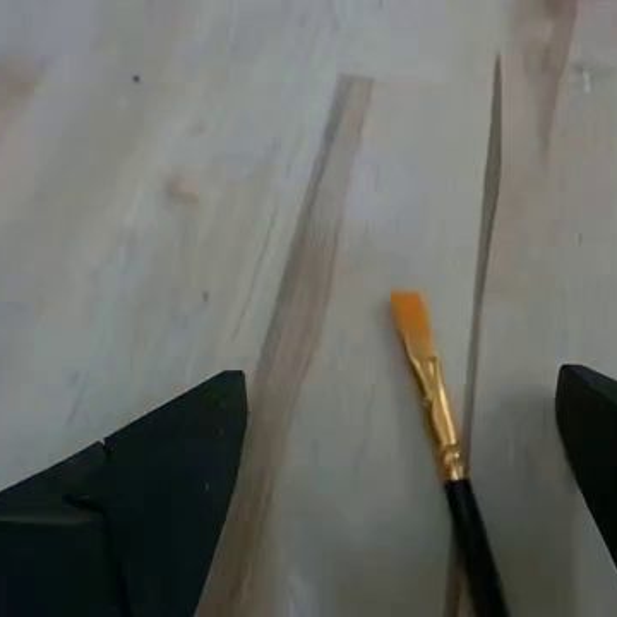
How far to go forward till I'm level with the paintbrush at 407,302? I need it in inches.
0.8 in

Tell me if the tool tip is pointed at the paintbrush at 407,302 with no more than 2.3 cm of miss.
yes

